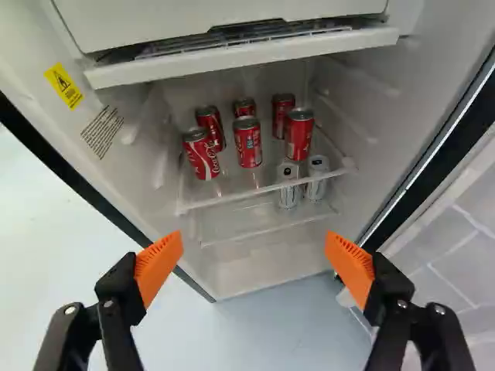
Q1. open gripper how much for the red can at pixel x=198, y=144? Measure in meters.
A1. 0.052 meters or so.

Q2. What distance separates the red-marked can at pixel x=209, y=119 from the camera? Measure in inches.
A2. 16.3 inches.

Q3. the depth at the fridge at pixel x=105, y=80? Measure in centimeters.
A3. The camera is 17.9 centimeters from the fridge at pixel x=105, y=80.

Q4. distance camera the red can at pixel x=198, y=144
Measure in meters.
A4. 0.348 meters from the camera.

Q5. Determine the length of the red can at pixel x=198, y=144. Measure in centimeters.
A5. Around 10.6 centimeters long.

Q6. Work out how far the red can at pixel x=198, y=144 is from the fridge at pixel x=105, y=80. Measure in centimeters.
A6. About 17.5 centimeters.

